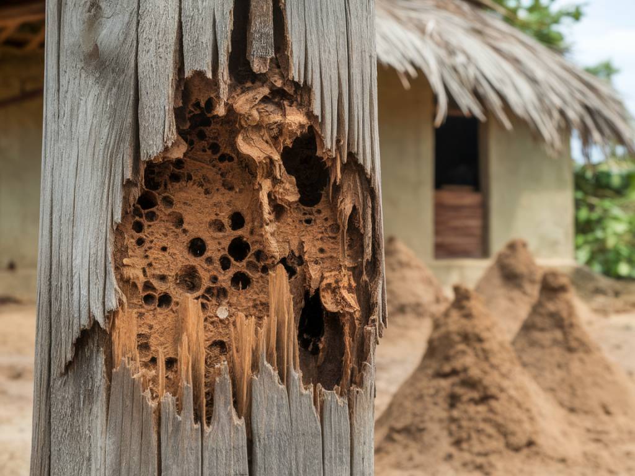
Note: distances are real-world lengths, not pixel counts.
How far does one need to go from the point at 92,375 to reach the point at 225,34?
1.73ft

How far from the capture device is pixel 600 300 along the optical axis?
8.98 meters

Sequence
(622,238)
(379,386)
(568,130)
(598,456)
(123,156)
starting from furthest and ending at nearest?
1. (622,238)
2. (568,130)
3. (379,386)
4. (598,456)
5. (123,156)

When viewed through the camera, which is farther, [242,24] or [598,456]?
[598,456]

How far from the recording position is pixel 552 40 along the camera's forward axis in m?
10.8

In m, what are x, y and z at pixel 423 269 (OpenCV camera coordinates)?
(1.03, 0.30, 6.50)

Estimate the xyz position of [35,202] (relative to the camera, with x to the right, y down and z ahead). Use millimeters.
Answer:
(-2989, -372, 7125)

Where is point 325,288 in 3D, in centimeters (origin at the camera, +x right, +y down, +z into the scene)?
(1, 8, 105)

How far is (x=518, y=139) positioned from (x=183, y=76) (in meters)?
8.50

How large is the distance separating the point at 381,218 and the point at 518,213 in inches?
329

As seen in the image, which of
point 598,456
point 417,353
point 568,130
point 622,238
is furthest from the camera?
point 622,238

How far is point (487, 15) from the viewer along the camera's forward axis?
9.05 metres

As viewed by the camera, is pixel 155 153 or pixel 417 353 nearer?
pixel 155 153

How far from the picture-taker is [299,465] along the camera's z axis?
38.6 inches

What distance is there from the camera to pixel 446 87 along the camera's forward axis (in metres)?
7.94

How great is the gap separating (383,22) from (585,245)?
595 centimetres

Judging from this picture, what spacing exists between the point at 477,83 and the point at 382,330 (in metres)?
6.93

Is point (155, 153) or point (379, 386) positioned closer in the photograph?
point (155, 153)

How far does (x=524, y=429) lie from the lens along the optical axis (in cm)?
326

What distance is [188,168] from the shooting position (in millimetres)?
1055

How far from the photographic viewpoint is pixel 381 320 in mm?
1036

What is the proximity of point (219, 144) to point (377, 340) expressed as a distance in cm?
40

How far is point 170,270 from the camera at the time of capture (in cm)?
105
